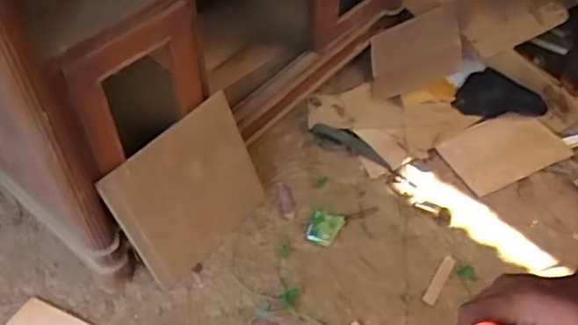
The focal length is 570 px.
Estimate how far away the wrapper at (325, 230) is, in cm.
138.3
